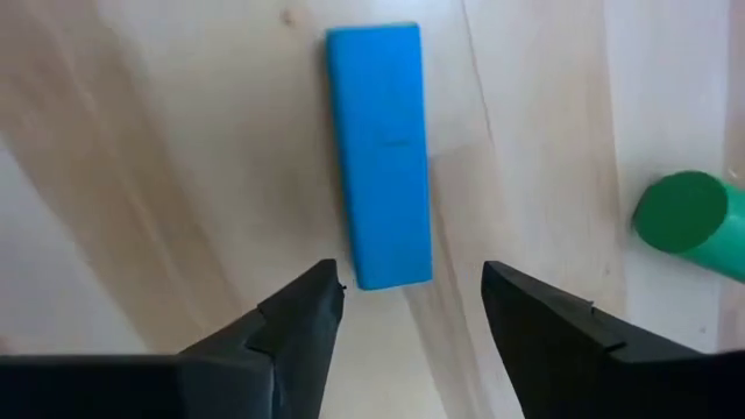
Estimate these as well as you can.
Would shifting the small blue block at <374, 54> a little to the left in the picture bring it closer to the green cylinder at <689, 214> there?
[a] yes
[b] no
b
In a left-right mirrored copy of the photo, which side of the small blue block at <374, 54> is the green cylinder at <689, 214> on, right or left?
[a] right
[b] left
b
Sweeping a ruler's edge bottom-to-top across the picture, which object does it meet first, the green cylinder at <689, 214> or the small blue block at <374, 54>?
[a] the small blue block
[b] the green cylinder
b
